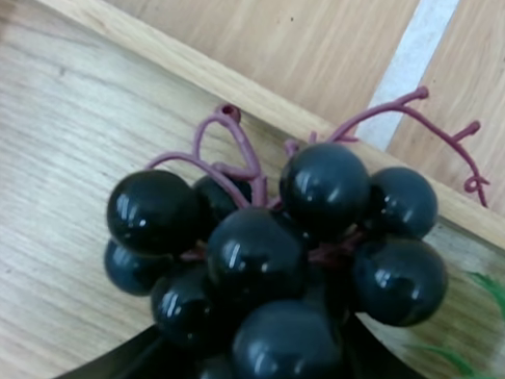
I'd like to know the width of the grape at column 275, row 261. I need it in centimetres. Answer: It measures about 1.9 cm.
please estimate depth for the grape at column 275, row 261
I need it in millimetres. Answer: It's roughly 76 mm from the lens.
